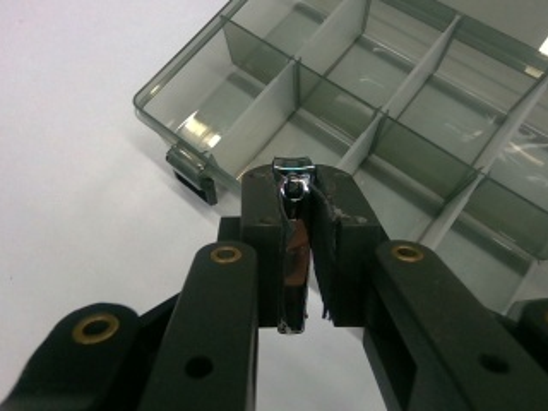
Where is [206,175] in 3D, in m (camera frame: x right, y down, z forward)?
(-0.031, -0.014, 0.171)

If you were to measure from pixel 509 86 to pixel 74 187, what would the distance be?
24.9 centimetres

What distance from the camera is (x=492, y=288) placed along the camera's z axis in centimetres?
17.5

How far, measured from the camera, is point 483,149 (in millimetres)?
195

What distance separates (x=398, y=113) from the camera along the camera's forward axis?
0.196 m

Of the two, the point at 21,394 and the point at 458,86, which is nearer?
the point at 21,394

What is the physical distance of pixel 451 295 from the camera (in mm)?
62

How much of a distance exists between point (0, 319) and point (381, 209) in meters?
0.205

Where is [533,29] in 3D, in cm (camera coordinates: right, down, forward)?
(14.9, -10.1, 21.5)

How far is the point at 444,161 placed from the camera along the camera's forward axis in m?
0.161

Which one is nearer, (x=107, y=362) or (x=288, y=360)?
(x=107, y=362)

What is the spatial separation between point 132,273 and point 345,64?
166mm

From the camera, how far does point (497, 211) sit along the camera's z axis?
165 mm

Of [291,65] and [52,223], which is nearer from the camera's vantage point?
[291,65]

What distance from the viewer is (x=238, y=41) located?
193mm

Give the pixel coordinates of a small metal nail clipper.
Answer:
(293, 249)

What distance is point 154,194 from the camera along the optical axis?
0.666 ft

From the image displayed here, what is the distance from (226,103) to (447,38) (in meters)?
0.118

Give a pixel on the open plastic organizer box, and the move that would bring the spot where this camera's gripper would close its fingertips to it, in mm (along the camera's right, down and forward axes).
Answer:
(187,77), offset (-52, -74, 82)
